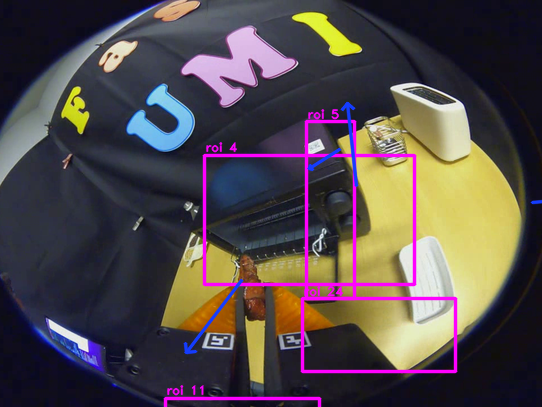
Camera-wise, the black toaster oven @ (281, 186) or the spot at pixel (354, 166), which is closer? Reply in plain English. Of the black toaster oven @ (281, 186) and the spot at pixel (354, 166), nearest the camera position is the black toaster oven @ (281, 186).
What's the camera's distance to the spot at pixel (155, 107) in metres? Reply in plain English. Relative to the camera, the spot at pixel (155, 107) sits at a depth of 0.546 meters.
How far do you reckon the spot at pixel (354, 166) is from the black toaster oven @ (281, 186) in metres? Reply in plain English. The spot at pixel (354, 166) and the black toaster oven @ (281, 186) are 0.308 meters apart.
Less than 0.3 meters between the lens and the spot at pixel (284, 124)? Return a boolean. False
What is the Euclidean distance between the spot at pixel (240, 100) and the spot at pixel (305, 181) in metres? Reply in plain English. The segment joining the spot at pixel (240, 100) and the spot at pixel (305, 181) has a length of 0.544 meters.
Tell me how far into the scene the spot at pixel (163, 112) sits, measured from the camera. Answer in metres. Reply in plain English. The range from the camera to the spot at pixel (163, 112) is 0.572 meters.
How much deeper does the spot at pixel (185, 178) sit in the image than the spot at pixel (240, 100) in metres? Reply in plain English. Seen from the camera, the spot at pixel (185, 178) lies further off than the spot at pixel (240, 100) by about 0.229 meters.
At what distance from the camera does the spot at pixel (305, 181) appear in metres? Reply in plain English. The camera depth at the spot at pixel (305, 181) is 0.236 meters.
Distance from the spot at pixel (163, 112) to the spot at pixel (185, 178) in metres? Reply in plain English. The estimated distance from the spot at pixel (163, 112) to the spot at pixel (185, 178) is 0.379 meters.
